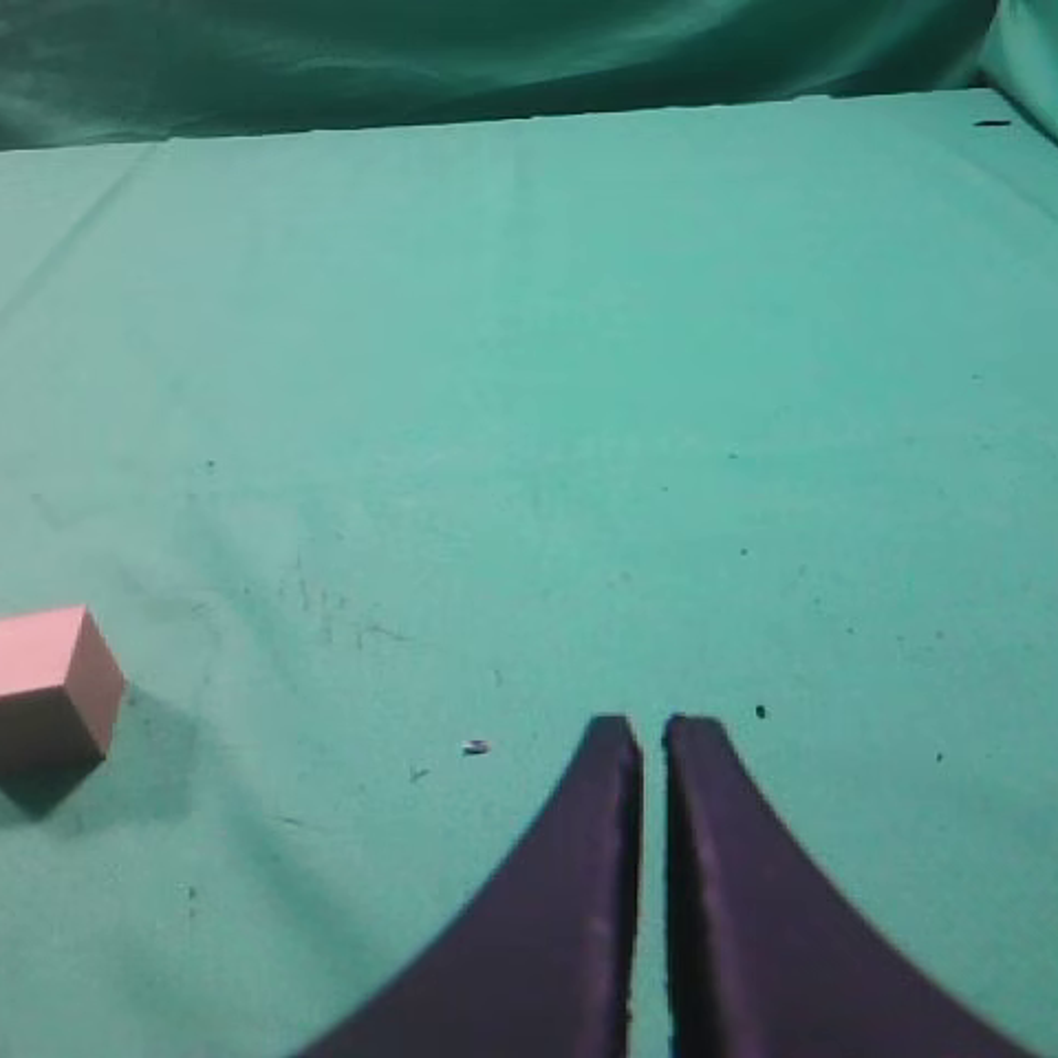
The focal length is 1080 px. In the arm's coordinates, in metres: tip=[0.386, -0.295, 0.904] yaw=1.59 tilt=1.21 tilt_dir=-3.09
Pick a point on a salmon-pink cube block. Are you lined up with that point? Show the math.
Salmon-pink cube block: at (45, 715)
Where the gripper would land if lowered vertically: below the picture
Gap right in the picture: about -0.148 m
Gap up in the picture: about 0.079 m
Picture right, in the arm's axes = (cos(yaw), sin(yaw)) = (cos(1.59), sin(1.59)) = (-0.019, 1.000)
Picture up, in the arm's axes = (-sin(yaw), cos(yaw)) = (-1.000, -0.019)
Move = gap right * picture right + gap up * picture up = -0.148 * (-0.019, 1.000) + 0.079 * (-1.000, -0.019) = (-0.076, -0.150) m
Target = tip + move = (0.386, -0.295) + (-0.076, -0.150) = (0.310, -0.445) m
Distance to move = sqrt((-0.076)^2 + (-0.150)^2) = 0.168 m
Lined up (within 0.02 m)? 0.168 >= 0.02, so no
